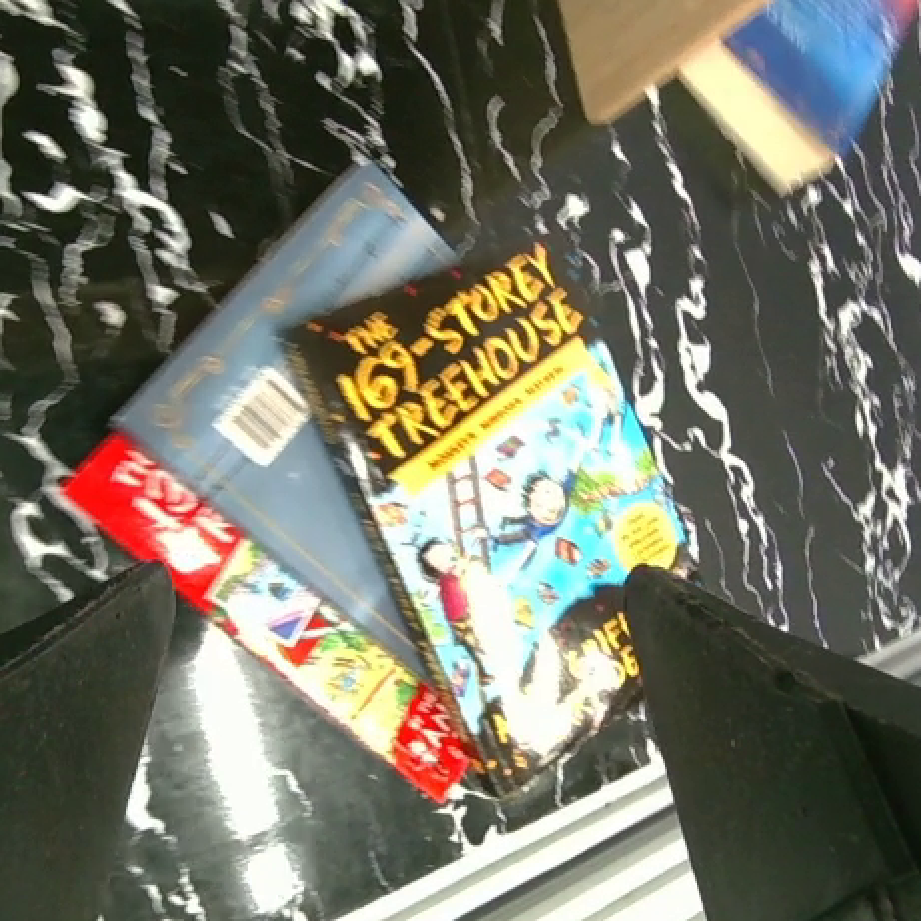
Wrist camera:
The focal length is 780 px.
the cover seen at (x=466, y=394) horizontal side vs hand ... right
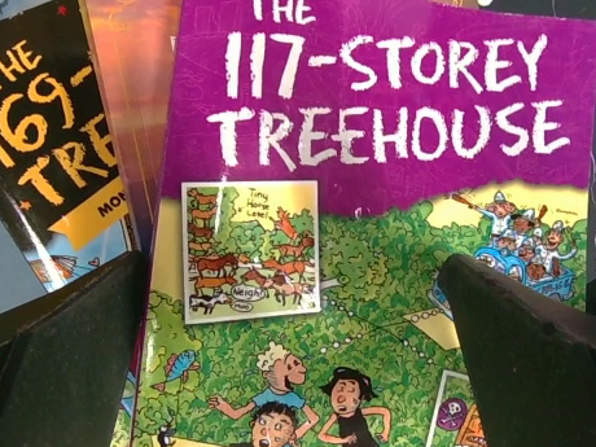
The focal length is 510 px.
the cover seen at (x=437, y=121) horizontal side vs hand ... right
